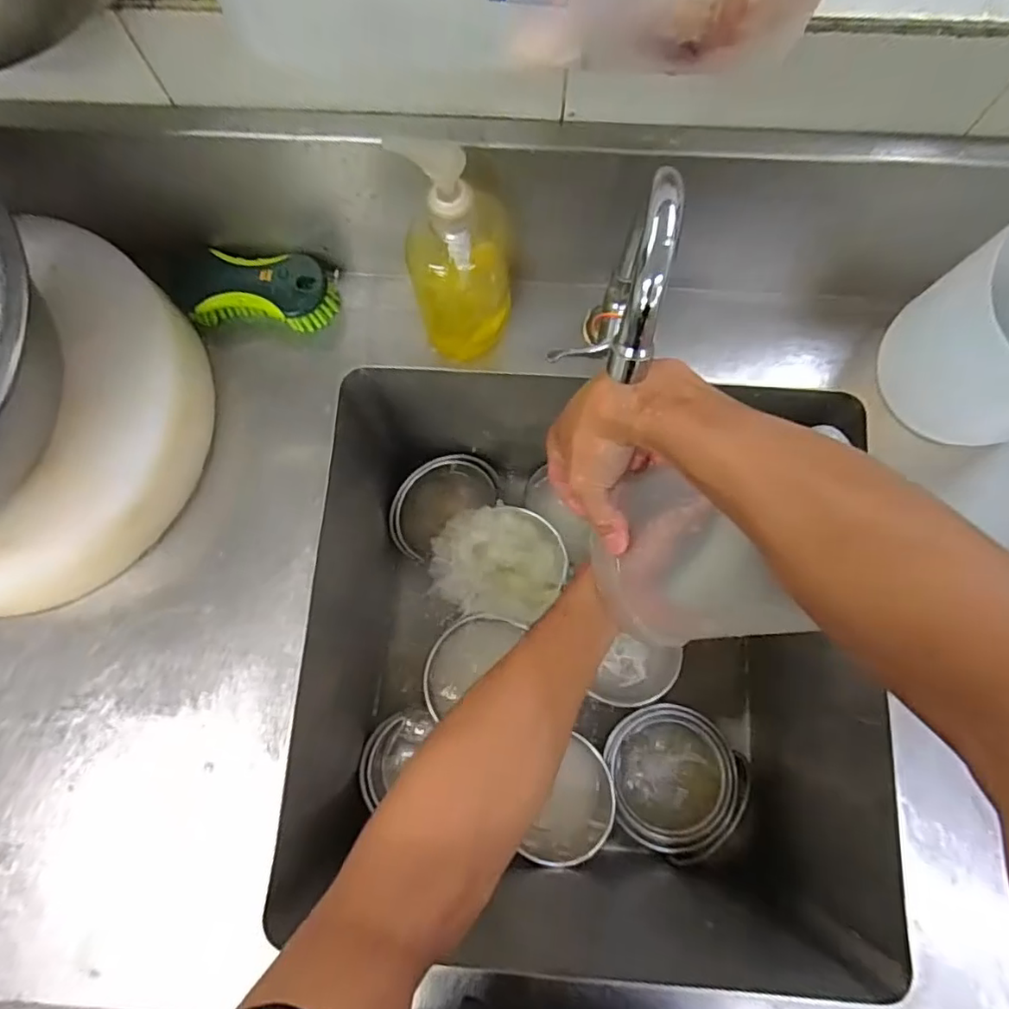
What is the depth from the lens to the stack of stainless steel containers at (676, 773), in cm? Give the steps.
Edges: (676, 705), (676, 862)
Actual span parallel to the image plane: about 20.1 cm
Apparent span = 862 - 705 = 157 px
Focal length: about 580 px
Depth = focal length * actual span / apparent span = 580 * 20.1 / 157 = 74.3 cm
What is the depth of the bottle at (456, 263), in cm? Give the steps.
Edges: (437, 140), (481, 359)
Actual span parallel to the image plane: about 18.7 cm
Apparent span = sqrt((481 - 437)^2 + (359 - 140)^2) = 223 px
Depth = focal length * actual span / apparent span = 580 * 18.7 / 223 = 48.6 cm
